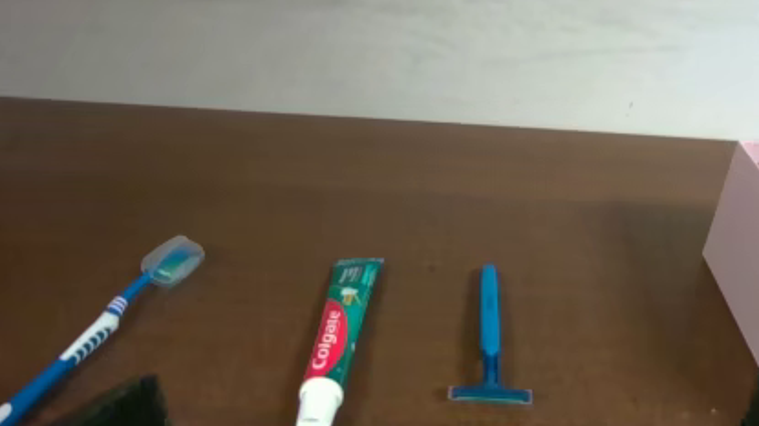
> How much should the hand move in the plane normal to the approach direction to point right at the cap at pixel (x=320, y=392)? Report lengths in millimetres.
left 68 mm, then down 139 mm
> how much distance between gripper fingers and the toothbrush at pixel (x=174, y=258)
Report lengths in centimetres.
34.3 cm
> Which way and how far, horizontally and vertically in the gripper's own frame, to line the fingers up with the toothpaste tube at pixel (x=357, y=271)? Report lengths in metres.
left 0.067 m, then down 0.140 m
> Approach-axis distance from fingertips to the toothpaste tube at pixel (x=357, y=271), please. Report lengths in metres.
0.249 m
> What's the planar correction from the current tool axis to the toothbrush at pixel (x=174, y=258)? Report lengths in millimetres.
left 187 mm, then down 135 mm
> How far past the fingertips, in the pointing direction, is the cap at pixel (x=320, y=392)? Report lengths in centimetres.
14.3 cm
